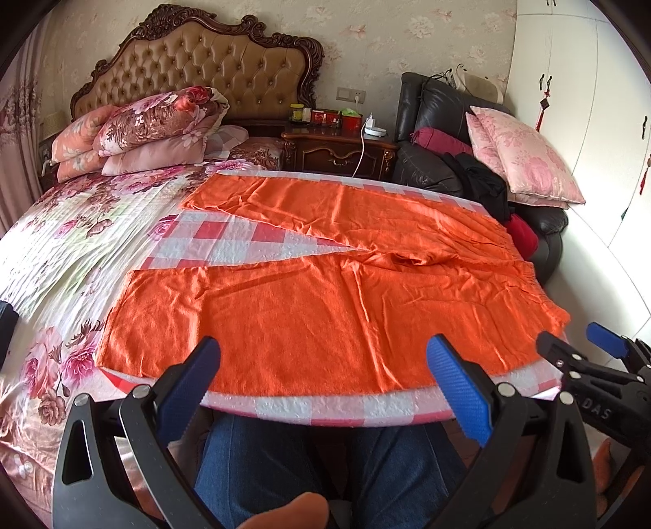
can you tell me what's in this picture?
a bedroom where orange pants are spread out on a bed with floral and checked bedding, with black and blue gripper jaws in front and someone's jeans at the bottom.
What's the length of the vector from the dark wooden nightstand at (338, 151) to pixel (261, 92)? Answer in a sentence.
It's about 0.634 meters.
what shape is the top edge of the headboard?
curved, with carved scrolls
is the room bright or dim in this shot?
bright and evenly lit
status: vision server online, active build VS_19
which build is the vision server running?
VS_19
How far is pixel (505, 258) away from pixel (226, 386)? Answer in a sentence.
My estimate is 0.575 meters.
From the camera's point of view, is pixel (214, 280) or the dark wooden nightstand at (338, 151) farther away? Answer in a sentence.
The dark wooden nightstand at (338, 151) is the more distant one.
